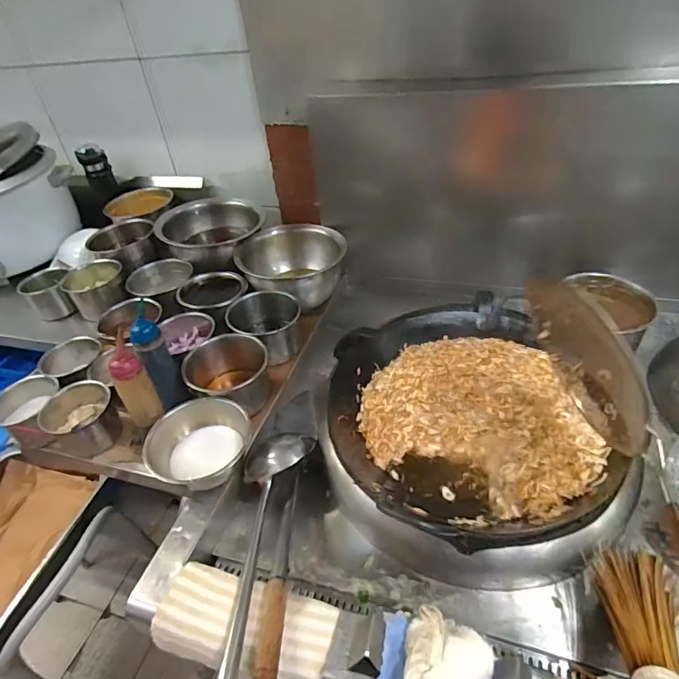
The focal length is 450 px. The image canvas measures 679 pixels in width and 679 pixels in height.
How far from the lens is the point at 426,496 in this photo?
2.146ft

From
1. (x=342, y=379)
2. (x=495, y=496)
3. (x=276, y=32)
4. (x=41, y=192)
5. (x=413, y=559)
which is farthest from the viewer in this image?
(x=41, y=192)

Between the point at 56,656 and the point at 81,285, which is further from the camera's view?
the point at 56,656

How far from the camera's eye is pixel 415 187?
1238mm

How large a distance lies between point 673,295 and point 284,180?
1121 mm

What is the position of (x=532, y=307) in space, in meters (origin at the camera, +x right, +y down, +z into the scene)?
(0.287, -0.047, 0.670)

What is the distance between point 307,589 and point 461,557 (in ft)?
0.782

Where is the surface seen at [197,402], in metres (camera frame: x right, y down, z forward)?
(-0.254, 0.112, 0.806)

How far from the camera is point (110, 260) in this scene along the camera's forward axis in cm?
113.0

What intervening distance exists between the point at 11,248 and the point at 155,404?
88.1 cm

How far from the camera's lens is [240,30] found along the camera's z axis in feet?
3.620

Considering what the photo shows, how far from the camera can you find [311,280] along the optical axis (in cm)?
110.7

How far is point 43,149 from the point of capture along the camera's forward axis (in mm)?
1309

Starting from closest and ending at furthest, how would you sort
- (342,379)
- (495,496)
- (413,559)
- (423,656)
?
1. (423,656)
2. (495,496)
3. (413,559)
4. (342,379)

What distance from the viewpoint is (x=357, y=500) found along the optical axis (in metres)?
0.722

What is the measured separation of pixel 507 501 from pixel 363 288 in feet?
2.627

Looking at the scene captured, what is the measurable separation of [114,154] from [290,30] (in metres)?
0.909

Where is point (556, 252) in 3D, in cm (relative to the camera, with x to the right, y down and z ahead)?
(56.7, -22.9, 118.1)

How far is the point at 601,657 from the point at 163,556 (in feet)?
2.062

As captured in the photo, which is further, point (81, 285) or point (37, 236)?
point (37, 236)

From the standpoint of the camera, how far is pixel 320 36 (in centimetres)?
106.6

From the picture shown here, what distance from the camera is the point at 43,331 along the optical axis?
4.221 ft
